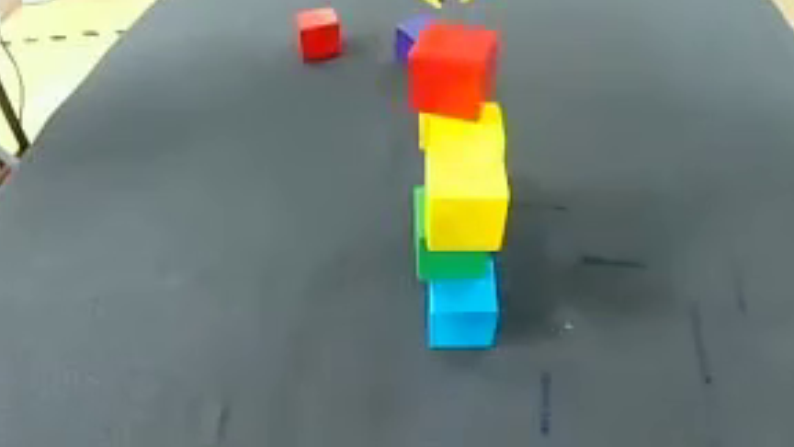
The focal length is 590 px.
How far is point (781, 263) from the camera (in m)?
0.321
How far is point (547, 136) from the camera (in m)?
0.375
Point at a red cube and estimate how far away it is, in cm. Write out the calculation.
Pixel: (456, 59)
Endpoints: (408, 64), (493, 77)
Size in pixels = √((493 − 408)² + (77 − 64)²) = 86 px
Real size ≈ 3.4 cm
Distance from the camera = focal length × real size ÷ size in pixels = 590 × 3.4 ÷ 86 = 23.3 cm
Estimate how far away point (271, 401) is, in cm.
25.0
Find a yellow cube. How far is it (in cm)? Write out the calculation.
Pixel: (467, 183)
Endpoints: (467, 153), (467, 249)
Size in pixels = 249 − 153 = 96 px
Real size ≈ 3.8 cm
Distance from the camera = focal length × real size ÷ size in pixels = 590 × 3.8 ÷ 96 = 23.4 cm
